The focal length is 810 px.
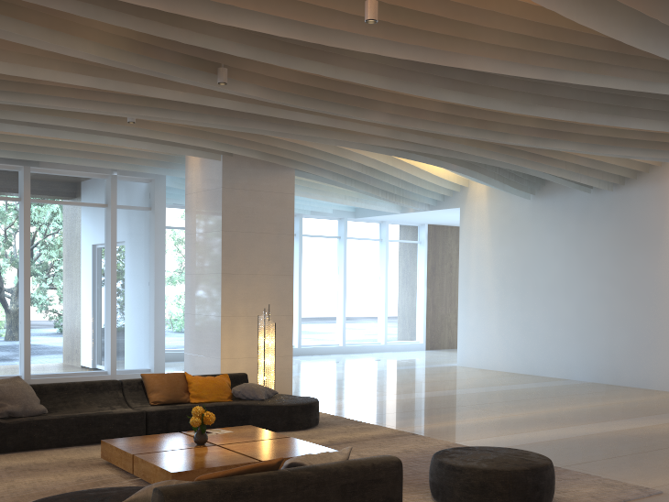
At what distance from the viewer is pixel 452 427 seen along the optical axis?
9795 mm

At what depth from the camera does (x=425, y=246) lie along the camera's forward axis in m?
22.6

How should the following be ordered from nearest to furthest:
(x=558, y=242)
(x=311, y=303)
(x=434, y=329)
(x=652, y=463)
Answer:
(x=652, y=463), (x=558, y=242), (x=311, y=303), (x=434, y=329)

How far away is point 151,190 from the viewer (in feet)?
46.1

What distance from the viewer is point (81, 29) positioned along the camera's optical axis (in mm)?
6436

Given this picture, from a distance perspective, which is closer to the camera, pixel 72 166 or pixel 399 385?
pixel 72 166

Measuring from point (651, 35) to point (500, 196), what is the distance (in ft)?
35.5

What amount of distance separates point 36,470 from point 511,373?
11.2 m

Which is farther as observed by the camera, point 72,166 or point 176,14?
point 72,166

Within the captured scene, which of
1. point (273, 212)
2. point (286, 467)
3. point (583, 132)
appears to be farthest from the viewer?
point (273, 212)

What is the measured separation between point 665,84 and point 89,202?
9182mm

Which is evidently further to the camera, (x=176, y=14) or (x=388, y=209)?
(x=388, y=209)

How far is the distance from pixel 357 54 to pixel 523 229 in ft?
33.1

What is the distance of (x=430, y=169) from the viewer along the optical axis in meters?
15.7

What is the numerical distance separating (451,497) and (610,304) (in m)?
9.71

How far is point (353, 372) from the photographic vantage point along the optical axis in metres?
16.2

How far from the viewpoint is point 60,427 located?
815 centimetres

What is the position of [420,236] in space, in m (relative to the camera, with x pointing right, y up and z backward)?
(2.39, 0.38, -22.72)

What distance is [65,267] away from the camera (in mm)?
13228

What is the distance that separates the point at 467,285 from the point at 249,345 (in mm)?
7044

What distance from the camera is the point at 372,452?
816 cm

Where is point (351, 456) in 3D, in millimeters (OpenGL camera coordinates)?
(168, -2038, -7920)

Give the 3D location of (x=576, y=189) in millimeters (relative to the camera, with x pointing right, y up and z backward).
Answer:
(4312, 1091, -14570)
